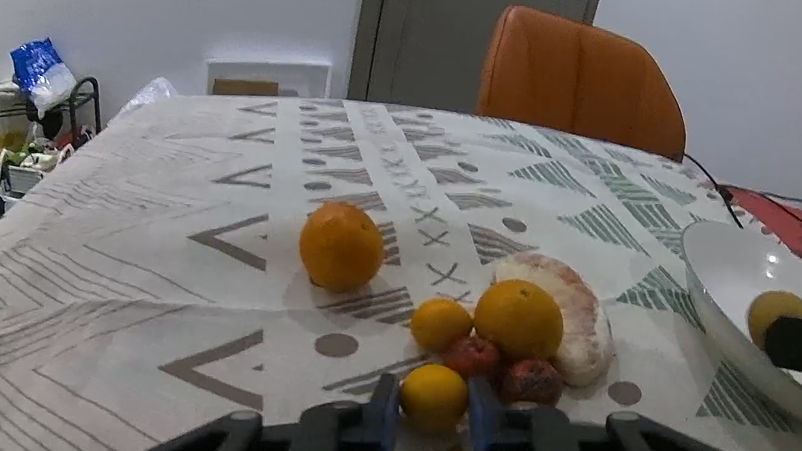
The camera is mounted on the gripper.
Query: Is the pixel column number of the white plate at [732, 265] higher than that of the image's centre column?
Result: yes
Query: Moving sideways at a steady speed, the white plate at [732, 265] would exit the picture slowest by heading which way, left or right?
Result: left
